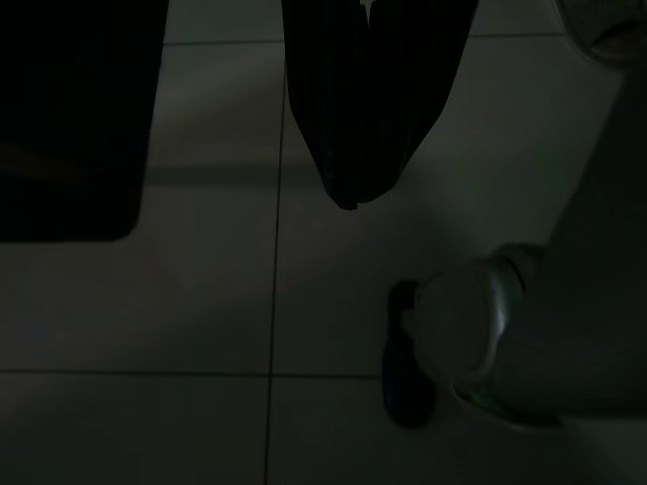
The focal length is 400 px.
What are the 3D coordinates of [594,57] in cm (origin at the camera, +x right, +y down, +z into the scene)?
(50.6, -36.0, 74.1)

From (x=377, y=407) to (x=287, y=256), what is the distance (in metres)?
0.251

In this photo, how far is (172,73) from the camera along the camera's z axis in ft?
2.308

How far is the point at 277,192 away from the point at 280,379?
28.2 centimetres

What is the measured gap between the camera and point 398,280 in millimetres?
598

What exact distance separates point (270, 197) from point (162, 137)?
0.217 m

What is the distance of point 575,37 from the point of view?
0.755 meters

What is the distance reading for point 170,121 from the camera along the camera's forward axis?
0.677 metres

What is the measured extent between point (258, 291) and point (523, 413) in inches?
16.96

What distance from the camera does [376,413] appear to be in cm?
54.9

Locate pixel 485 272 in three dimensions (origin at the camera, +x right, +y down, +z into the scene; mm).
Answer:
(90, 13, 223)

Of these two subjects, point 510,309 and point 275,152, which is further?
point 275,152

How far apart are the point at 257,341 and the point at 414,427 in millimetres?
247

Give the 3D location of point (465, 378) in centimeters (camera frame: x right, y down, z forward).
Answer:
(8.3, 7.6, 23.4)

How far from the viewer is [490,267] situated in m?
0.222

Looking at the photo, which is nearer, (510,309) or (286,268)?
(510,309)

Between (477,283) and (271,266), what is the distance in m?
0.412

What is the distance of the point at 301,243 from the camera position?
61.3 centimetres

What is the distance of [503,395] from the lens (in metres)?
0.214

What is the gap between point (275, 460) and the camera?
53.4 centimetres
